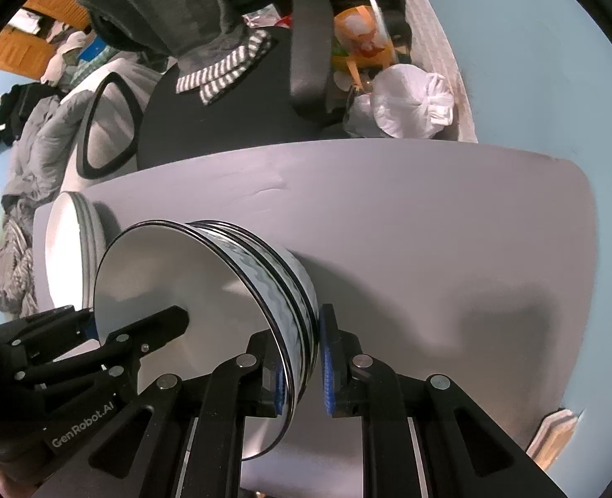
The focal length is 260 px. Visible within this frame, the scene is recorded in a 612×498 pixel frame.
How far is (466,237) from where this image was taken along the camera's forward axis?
14.9cm

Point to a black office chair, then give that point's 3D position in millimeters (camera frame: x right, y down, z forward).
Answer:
[228, 116], at (-152, -262, 439)

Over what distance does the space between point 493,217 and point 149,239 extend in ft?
0.684

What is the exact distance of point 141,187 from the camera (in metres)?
0.221

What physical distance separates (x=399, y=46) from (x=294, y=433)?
107.1 cm

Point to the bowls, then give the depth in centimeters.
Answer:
(257, 269), 9.0 centimeters

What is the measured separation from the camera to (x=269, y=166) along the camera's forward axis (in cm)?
18.3

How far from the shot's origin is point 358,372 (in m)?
0.074

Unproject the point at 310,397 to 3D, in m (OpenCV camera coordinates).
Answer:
(0.004, 0.122, 0.184)

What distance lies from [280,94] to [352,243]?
1.234ft

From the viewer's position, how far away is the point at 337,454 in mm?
181

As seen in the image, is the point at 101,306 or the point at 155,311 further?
the point at 155,311

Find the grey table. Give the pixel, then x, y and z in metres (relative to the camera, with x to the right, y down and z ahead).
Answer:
(415, 212), at (0.073, -0.024, 0.157)

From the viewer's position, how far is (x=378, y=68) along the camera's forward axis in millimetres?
537

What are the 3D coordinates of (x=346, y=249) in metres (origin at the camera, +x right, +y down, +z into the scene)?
(0.028, 0.000, 0.172)

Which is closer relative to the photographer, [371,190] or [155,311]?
[155,311]

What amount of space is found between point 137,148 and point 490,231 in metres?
0.694

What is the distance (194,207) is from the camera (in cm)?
20.3

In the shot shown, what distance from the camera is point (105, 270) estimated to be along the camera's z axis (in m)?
0.099
